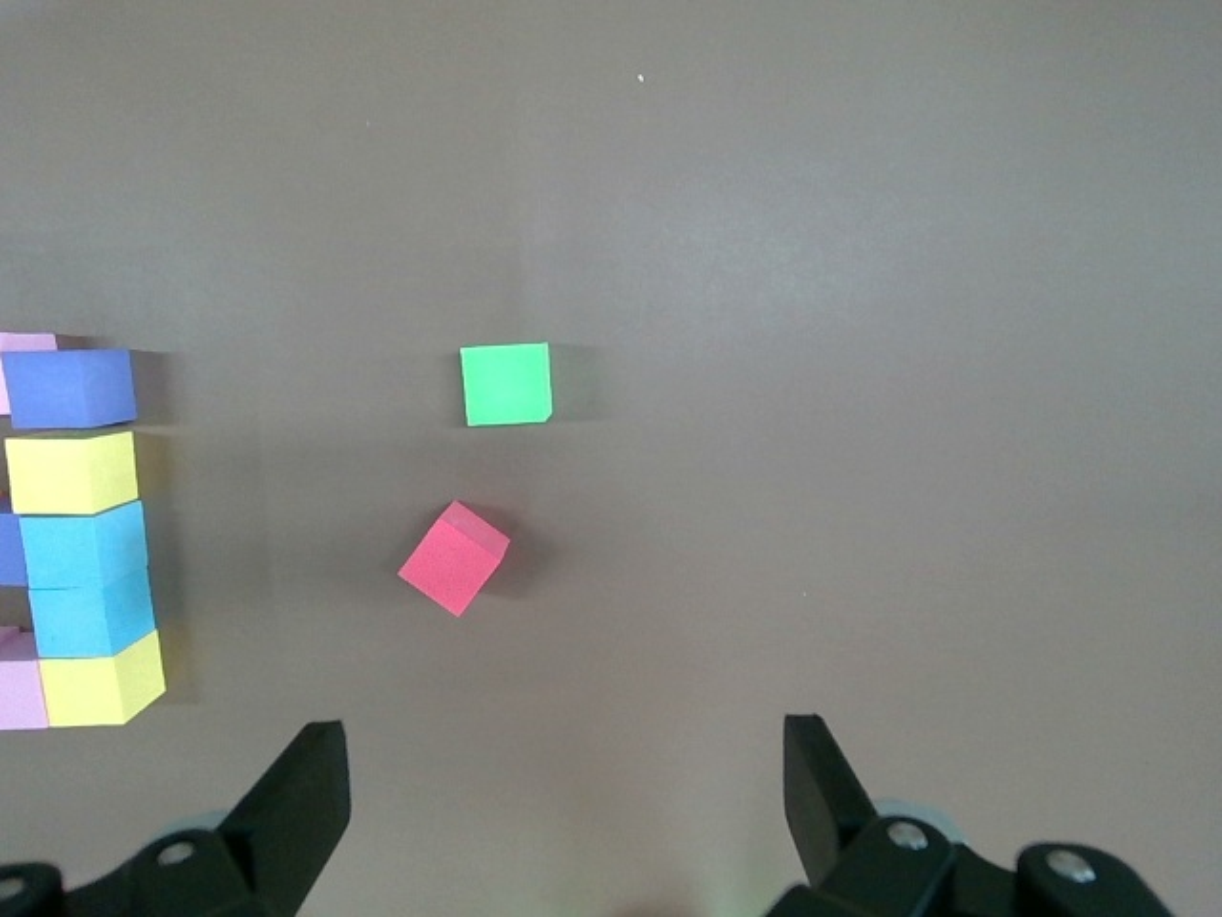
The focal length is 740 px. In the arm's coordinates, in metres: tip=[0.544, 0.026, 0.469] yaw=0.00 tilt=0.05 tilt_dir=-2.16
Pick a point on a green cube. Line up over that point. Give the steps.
Green cube: pixel (506, 377)
Where the gripper would land: (612, 444)
Gap right in the picture ≈ -0.079 m
Gap up in the picture ≈ 0.060 m
Picture right, in the arm's axes = (cos(yaw), sin(yaw)) = (cos(0.00), sin(0.00)) = (1.000, 0.000)
Picture up, in the arm's axes = (-sin(yaw), cos(yaw)) = (0.000, 1.000)
Move = gap right × picture right + gap up × picture up = -0.079 × (1.000, 0.000) + 0.060 × (0.000, 1.000) = (-0.079, 0.060) m
Target = tip + move = (0.544, 0.026) + (-0.079, 0.060) = (0.465, 0.086) m
Distance to move = √((-0.079)² + 0.060²) = 0.099 m
Already lined up (within 0.02 m)? 0.099 ≥ 0.02, so no
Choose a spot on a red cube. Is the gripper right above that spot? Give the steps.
Red cube: pixel (461, 553)
Where the gripper would land: (612, 444)
Gap right in the picture ≈ -0.119 m
Gap up in the picture ≈ -0.077 m
Picture right, in the arm's axes = (cos(yaw), sin(yaw)) = (cos(0.00), sin(0.00)) = (1.000, 0.000)
Picture up, in the arm's axes = (-sin(yaw), cos(yaw)) = (0.000, 1.000)
Move = gap right × picture right + gap up × picture up = -0.119 × (1.000, 0.000) + (-0.077) × (0.000, 1.000) = (-0.119, -0.077) m
Target = tip + move = (0.544, 0.026) + (-0.119, -0.077) = (0.425, -0.051) m
Distance to move = √((-0.119)² + (-0.077)²) = 0.142 m
Lined up (within 0.02 m)? 0.142 ≥ 0.02, so no
